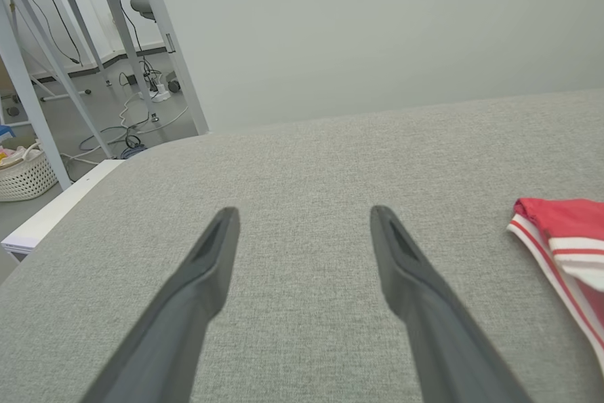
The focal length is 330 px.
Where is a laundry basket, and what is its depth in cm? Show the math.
Position in the image: (18, 183)
Edges: (9, 166), (21, 200)
Apparent span = sqrt((21 - 9)^2 + (200 - 166)^2) = 36 px
Real span: about 12.6 cm
Depth = focal length * real span / apparent span = 330 * 12.6 / 36 = 115.5 cm
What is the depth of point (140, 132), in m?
1.566
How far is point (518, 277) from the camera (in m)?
0.195
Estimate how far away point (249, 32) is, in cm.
61.0
